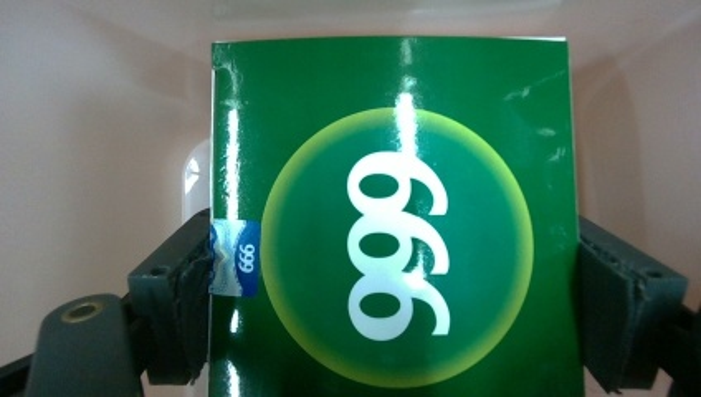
Compared with the spot at [308, 157], the spot at [488, 25] is farther from the lens by 8cm.
The distance between the camera and the green box located at [389, 224] comes out to 8cm.
The spot at [508, 351] and the spot at [587, 80] differ in depth, and the closer of them is the spot at [508, 351].
The distance separating the spot at [308, 157] and the green box located at [389, 224] is roughly 2cm.
